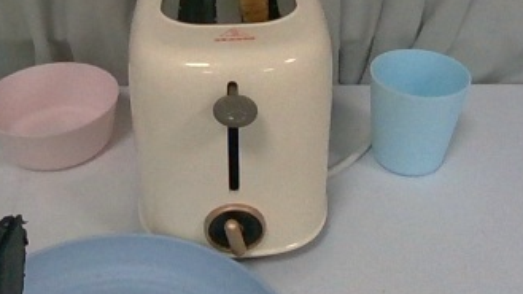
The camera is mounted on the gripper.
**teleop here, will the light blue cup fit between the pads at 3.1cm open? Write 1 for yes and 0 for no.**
0

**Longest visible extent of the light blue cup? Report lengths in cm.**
10

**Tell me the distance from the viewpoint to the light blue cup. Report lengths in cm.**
48

